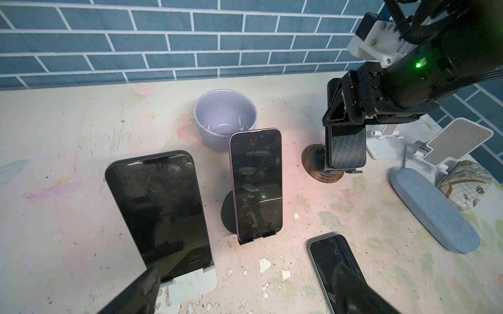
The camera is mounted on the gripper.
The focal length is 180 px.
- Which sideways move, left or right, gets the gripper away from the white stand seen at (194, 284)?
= right
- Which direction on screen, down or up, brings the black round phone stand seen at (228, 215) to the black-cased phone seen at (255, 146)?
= up
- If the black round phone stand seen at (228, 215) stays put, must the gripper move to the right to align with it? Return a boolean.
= false
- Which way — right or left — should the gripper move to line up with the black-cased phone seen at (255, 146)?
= right
